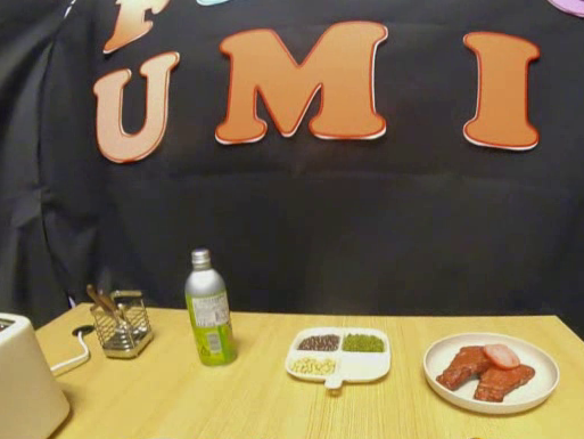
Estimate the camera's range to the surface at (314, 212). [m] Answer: 0.776 m
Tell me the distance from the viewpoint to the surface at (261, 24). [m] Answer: 0.741 m
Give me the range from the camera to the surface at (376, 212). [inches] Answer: 29.2 in
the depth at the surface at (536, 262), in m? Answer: 0.660 m
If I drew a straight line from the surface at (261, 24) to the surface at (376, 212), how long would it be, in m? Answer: 0.561 m
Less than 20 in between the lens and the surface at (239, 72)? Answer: no
